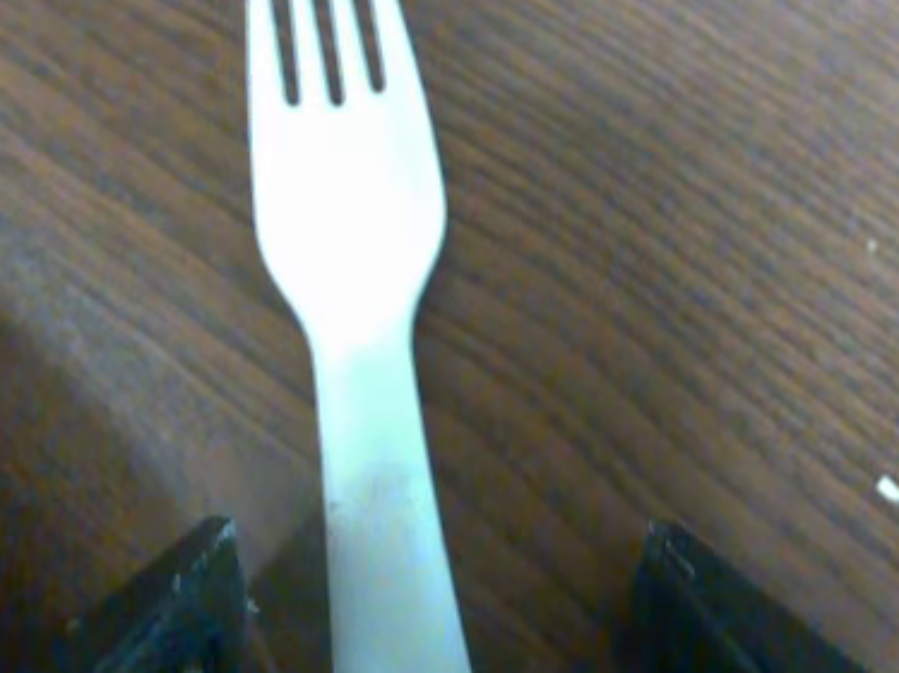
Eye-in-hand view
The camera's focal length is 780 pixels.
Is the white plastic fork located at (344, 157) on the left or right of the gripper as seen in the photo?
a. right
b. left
b.
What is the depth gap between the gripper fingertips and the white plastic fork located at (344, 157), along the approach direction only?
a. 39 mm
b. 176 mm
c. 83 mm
a.
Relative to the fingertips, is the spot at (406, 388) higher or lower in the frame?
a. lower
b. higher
b.
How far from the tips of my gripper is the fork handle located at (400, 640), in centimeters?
1.3 cm
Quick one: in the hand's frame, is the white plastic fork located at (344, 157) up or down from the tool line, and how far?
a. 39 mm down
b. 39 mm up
b.
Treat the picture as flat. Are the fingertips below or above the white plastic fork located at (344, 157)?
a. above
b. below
b.
